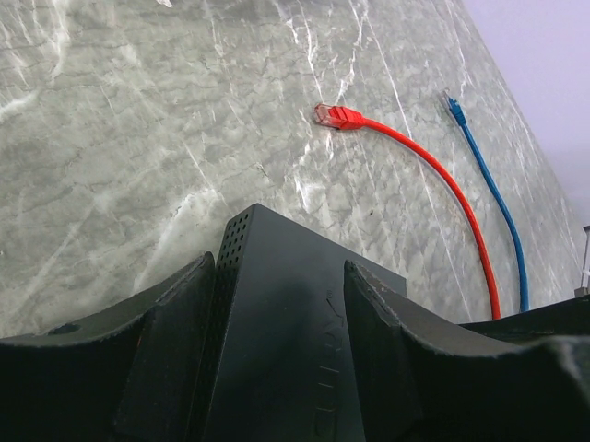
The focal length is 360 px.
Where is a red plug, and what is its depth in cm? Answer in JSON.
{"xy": [338, 117], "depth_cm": 24.5}
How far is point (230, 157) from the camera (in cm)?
18.2
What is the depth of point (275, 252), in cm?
14.5
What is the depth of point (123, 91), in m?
0.16
